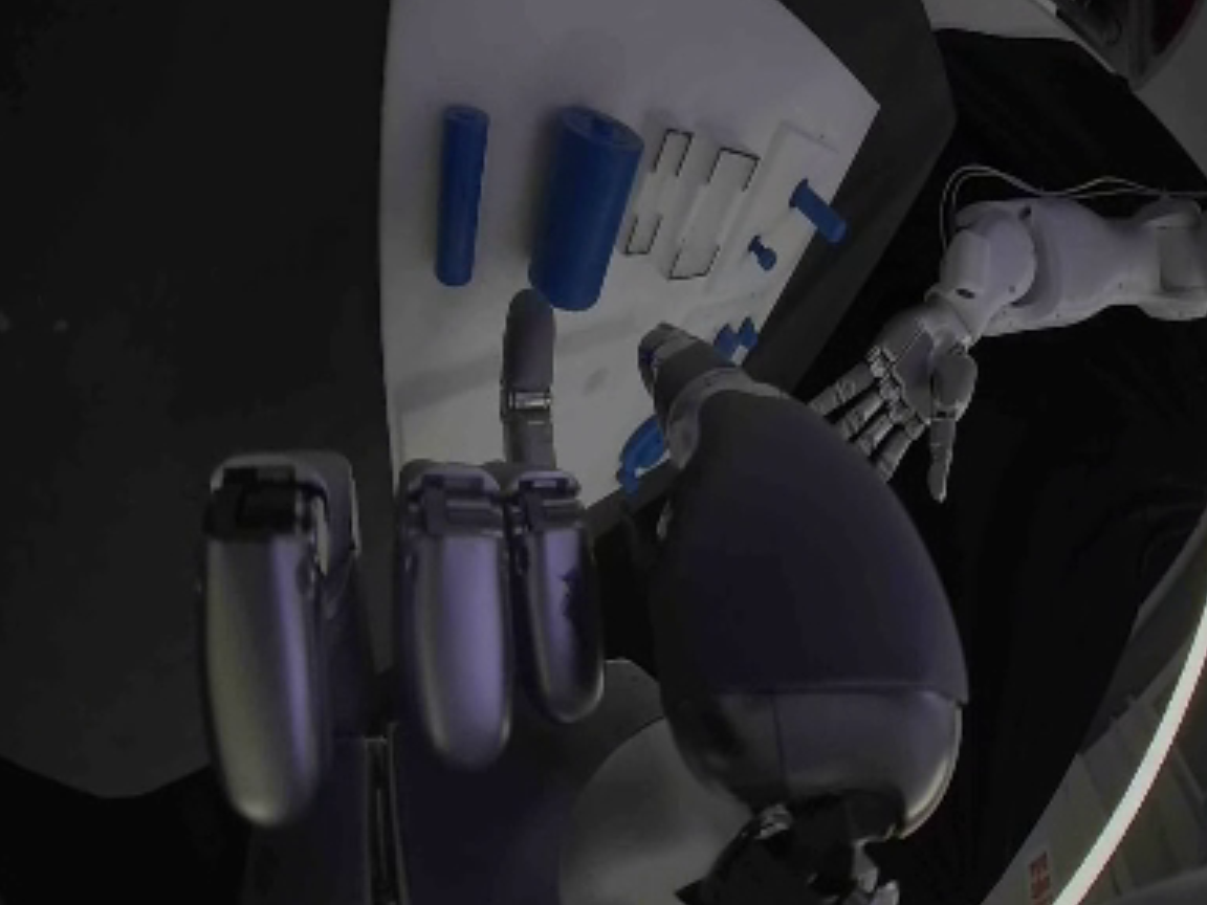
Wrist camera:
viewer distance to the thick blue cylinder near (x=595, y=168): 4.5 inches
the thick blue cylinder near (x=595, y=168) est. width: 1.0 inches
